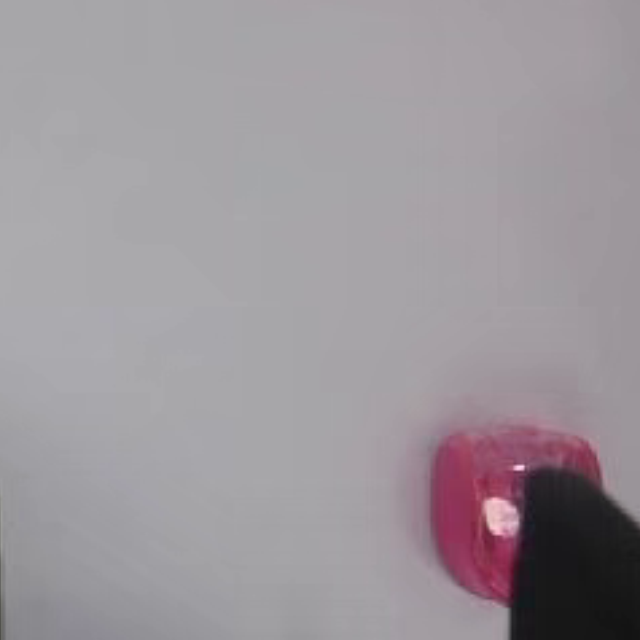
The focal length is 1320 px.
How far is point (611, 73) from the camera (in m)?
0.338
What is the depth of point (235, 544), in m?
0.298
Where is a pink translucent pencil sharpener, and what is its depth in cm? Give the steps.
Location: (482, 466)
Endpoints: (444, 558), (548, 430)
Size in the image = sqrt((548 - 444)**2 + (558 - 430)**2) = 165 px
Real size ~ 3.8 cm
Depth = focal length * real size / size in the image = 1320 * 3.8 / 165 = 30.4 cm
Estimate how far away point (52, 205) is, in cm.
29.3
